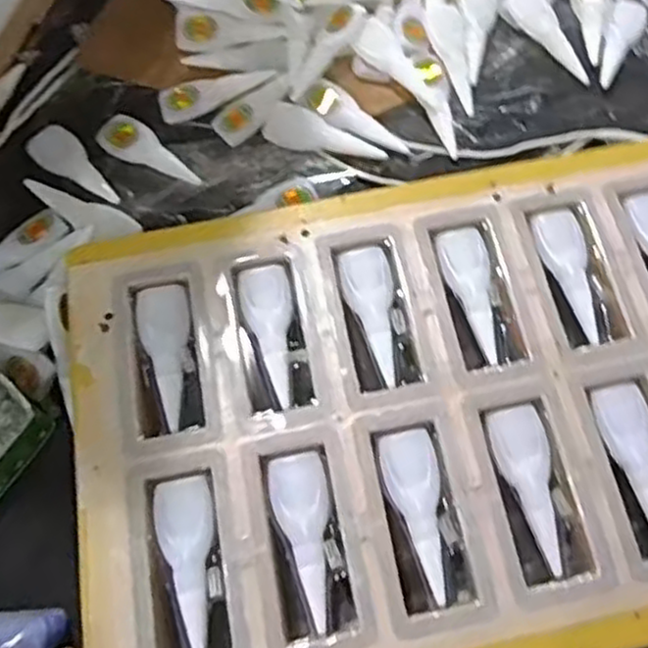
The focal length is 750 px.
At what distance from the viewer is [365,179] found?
506mm

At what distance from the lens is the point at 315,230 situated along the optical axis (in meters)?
0.464

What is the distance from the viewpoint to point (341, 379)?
431 mm

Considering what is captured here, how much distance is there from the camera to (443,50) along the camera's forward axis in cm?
52.8

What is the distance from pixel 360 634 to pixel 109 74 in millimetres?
414

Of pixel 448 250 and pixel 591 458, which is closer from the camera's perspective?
pixel 591 458

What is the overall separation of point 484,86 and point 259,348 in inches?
10.23

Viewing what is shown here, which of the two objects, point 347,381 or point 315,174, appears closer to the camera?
point 347,381

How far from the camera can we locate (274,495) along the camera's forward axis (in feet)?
1.374

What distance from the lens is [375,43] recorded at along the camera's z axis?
20.37 inches

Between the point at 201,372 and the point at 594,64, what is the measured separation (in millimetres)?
361

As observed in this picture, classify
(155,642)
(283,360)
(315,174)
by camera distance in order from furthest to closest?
1. (315,174)
2. (283,360)
3. (155,642)

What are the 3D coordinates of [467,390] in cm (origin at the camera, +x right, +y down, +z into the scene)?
(8.1, 3.6, 42.6)

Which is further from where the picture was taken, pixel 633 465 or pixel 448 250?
pixel 448 250

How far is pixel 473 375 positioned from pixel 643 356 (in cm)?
9.9

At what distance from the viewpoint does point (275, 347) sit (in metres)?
0.444

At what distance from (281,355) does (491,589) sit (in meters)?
0.166

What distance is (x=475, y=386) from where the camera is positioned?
0.428 metres

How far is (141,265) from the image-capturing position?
18.13 inches

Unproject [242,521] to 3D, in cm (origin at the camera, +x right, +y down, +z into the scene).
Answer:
(-4.2, 10.1, 41.0)

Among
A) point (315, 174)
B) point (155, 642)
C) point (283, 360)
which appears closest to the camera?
point (155, 642)

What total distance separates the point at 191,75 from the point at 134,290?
19.3 centimetres

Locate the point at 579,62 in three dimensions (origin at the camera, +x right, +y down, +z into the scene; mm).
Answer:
(191, -195, 532)
